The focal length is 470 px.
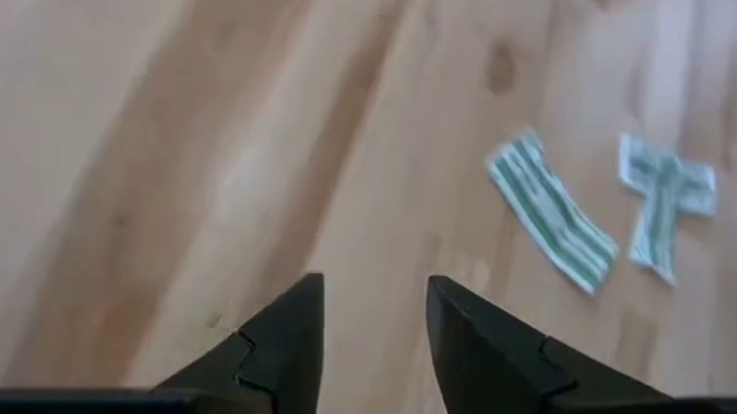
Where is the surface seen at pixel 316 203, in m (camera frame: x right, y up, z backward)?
(-0.022, 0.001, -0.194)

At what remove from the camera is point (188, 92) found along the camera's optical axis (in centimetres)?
17.8

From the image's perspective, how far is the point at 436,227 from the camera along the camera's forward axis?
0.725 ft

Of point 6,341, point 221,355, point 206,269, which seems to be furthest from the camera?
point 206,269

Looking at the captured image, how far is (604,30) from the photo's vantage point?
0.33m

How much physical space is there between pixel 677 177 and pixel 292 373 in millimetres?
341

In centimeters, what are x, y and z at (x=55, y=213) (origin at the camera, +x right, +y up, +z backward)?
(-10.4, -0.2, -14.6)

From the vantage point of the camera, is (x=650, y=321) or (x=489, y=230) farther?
(x=650, y=321)

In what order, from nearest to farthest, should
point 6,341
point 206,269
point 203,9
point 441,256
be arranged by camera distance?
point 6,341 → point 206,269 → point 203,9 → point 441,256

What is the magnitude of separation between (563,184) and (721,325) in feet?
0.51

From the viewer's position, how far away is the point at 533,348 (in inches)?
2.79

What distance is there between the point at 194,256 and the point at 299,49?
102 millimetres

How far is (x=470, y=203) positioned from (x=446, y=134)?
0.04 meters

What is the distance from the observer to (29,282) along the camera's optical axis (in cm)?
13.8

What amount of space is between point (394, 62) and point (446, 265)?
0.332 ft

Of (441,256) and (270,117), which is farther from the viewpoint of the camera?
(441,256)

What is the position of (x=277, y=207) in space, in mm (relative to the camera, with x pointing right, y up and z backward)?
(-37, 0, -185)

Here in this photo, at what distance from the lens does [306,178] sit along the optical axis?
0.637ft

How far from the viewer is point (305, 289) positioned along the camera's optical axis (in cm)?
9.4

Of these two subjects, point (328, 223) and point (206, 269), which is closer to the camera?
point (206, 269)

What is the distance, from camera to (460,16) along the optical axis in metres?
0.26

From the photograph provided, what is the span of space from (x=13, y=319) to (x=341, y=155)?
0.13 meters

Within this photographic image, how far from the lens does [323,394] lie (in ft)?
0.58
